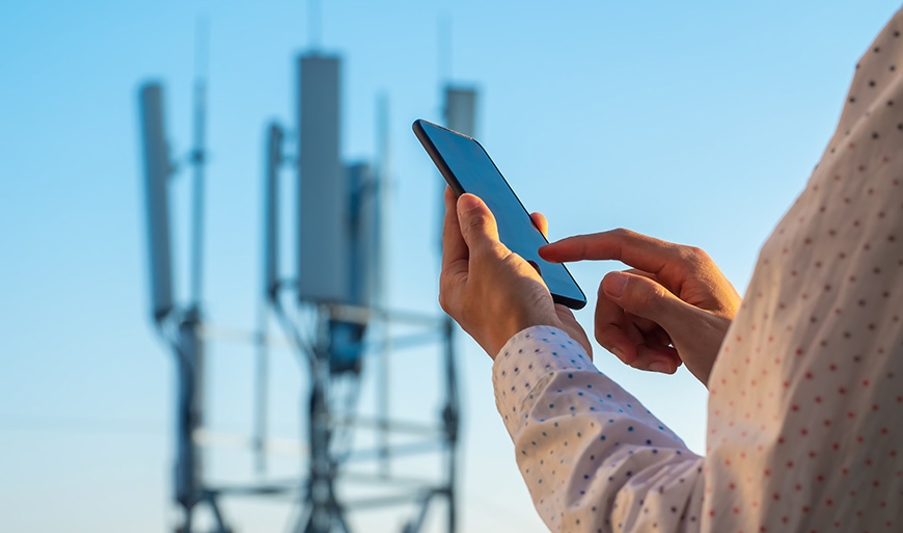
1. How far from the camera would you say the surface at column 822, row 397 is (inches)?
About 26.2 inches.
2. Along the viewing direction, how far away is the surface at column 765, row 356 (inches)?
About 26.8 inches.
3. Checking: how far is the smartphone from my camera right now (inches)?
About 39.9 inches.
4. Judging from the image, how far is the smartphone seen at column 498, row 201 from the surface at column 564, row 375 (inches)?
About 10.8 inches.
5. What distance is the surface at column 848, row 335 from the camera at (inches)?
About 26.2 inches.
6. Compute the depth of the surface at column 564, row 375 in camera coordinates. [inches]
About 29.7 inches.
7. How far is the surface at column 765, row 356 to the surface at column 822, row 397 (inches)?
About 1.1 inches.
